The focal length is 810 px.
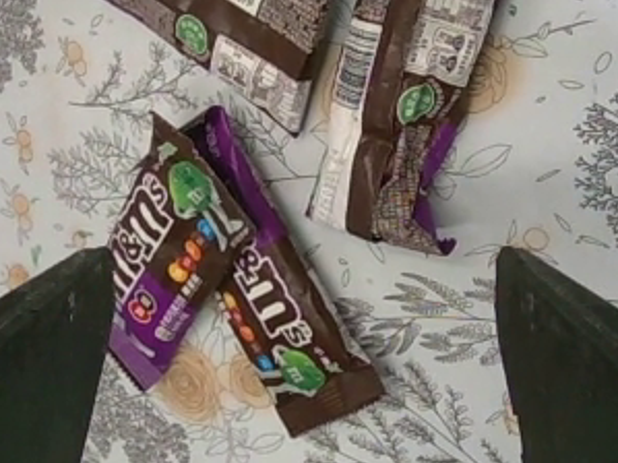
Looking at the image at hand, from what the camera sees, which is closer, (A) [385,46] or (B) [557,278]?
(B) [557,278]

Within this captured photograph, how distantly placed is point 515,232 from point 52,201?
0.236 metres

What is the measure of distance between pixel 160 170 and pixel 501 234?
0.448 ft

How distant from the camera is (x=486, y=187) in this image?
0.287 m

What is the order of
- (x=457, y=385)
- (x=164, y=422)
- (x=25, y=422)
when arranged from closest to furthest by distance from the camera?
(x=25, y=422)
(x=457, y=385)
(x=164, y=422)

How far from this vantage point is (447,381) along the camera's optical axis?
31.8cm

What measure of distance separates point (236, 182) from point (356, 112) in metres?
0.066

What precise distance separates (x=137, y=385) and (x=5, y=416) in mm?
304

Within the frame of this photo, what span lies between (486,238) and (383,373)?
75mm

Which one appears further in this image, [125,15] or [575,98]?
[125,15]

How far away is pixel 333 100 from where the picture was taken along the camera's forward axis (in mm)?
288

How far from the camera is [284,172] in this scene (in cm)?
33.0

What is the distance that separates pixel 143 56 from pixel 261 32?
7.8 cm

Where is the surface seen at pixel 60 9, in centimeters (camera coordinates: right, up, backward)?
(-11.5, 10.3, -36.8)

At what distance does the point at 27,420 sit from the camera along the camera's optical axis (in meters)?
0.107

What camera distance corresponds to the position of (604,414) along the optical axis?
95 millimetres

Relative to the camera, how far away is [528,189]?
27.9 cm

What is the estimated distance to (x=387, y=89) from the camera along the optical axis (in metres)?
0.267

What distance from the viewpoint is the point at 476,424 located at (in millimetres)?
318

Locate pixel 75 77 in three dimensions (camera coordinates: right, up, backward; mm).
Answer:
(-109, 72, -376)

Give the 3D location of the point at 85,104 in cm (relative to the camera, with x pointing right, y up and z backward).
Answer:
(-10.5, 6.0, -37.7)

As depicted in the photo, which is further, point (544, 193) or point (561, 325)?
point (544, 193)

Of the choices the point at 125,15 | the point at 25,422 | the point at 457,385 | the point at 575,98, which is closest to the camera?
the point at 25,422
